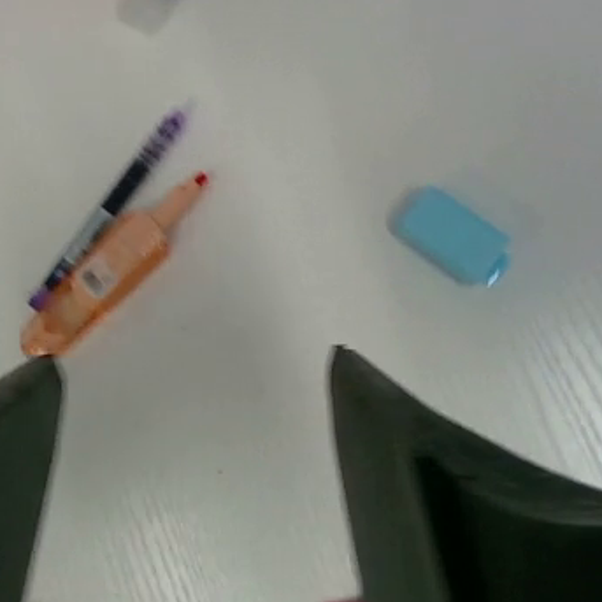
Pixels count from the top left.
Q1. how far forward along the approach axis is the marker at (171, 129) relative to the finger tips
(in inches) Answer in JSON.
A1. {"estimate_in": 7.0}

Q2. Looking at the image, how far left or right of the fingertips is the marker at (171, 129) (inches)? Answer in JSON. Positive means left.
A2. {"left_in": 0.6}

